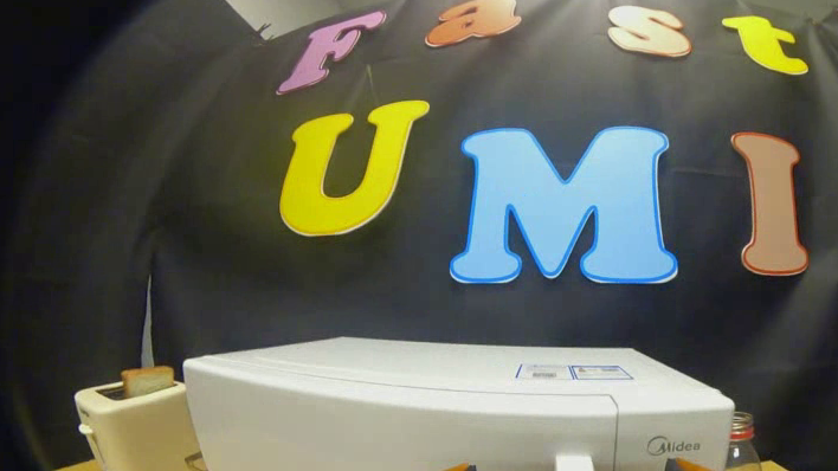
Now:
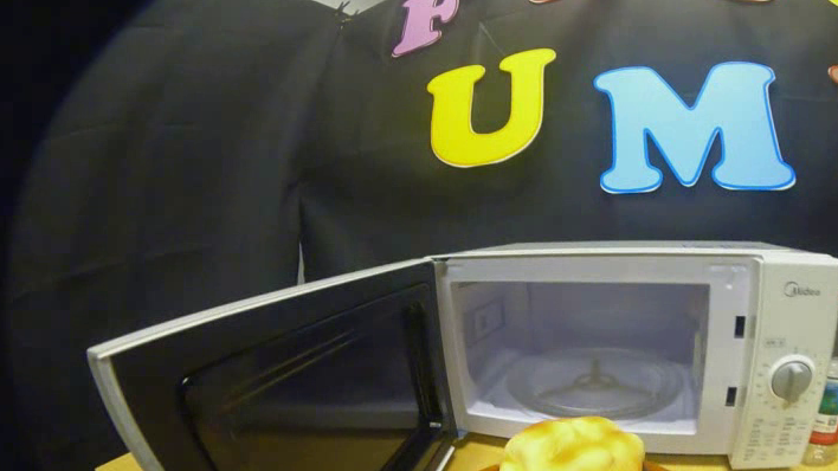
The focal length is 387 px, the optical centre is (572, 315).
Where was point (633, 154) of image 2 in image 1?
[491, 235]
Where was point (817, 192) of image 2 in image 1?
[701, 281]
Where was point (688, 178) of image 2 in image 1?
[551, 267]
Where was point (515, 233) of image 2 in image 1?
[351, 318]
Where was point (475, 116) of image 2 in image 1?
[329, 175]
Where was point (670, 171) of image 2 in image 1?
[531, 258]
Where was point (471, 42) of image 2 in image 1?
[353, 85]
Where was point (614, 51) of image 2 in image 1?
[496, 108]
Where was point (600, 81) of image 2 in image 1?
[470, 143]
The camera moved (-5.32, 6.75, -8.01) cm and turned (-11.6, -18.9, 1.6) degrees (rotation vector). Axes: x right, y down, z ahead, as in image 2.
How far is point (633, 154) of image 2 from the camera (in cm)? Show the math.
Same point in image 1: (491, 235)
Lens distortion: too large to triangulate
Estimated depth ≈ 61.0 cm
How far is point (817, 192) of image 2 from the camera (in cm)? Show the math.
Same point in image 1: (701, 281)
Lens distortion: too large to triangulate
Estimated depth ≈ 53.1 cm
